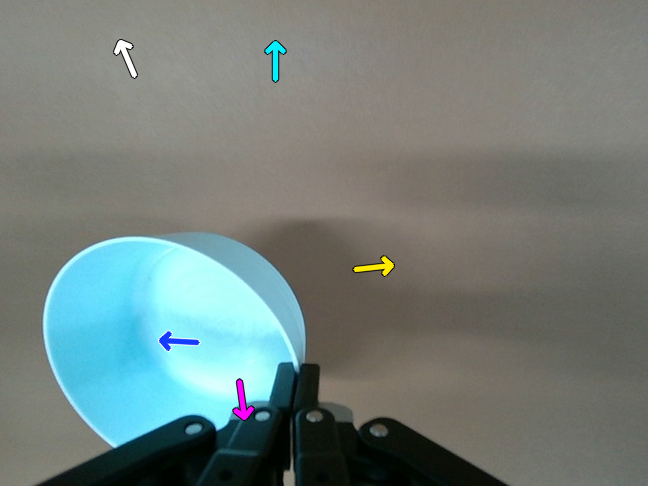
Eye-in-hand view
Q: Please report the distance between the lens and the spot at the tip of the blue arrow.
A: 19.6 centimetres.
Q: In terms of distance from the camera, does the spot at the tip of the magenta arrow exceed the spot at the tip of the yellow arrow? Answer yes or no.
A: No.
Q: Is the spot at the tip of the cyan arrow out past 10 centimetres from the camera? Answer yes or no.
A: Yes.
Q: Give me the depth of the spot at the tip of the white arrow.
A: 23.5 centimetres.
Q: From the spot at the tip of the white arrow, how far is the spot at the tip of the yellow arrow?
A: 21.7 centimetres.
